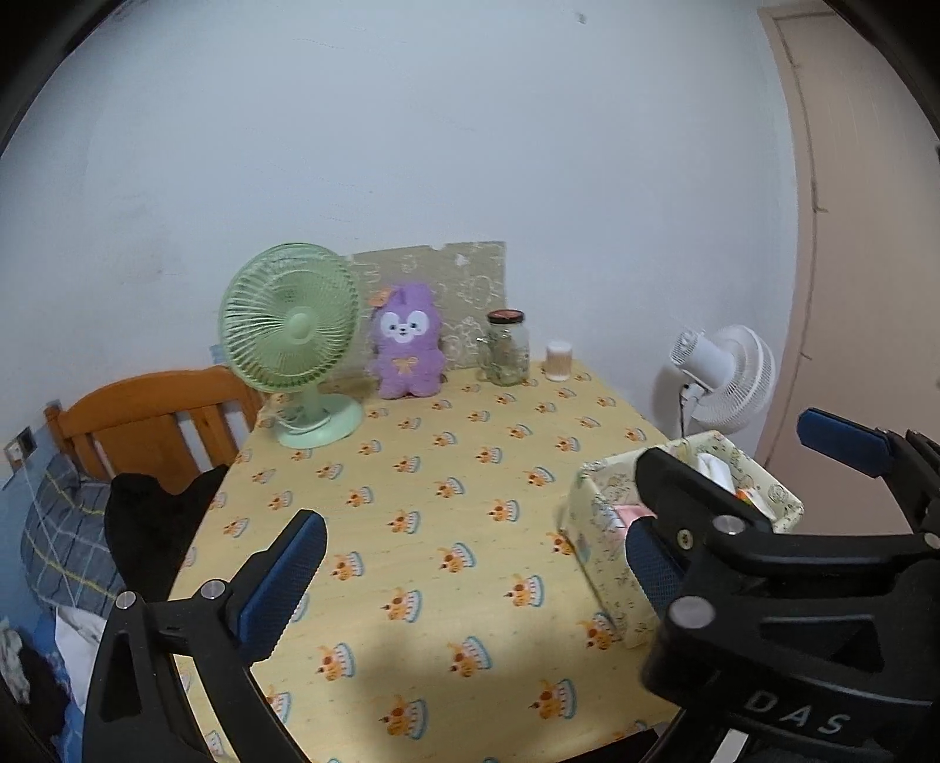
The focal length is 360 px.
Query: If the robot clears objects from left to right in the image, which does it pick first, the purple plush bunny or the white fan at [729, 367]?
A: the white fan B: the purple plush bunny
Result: B
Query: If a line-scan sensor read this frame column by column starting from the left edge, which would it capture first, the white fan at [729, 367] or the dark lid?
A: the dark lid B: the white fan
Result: A
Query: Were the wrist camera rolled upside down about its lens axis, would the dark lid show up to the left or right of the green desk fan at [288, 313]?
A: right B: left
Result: B
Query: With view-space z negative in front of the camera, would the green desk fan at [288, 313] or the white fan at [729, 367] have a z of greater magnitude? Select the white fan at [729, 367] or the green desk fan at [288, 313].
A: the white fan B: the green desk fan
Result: A
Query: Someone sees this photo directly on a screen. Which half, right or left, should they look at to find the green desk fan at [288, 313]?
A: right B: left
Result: B
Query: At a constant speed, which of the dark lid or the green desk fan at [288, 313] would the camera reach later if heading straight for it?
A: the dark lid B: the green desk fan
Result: A
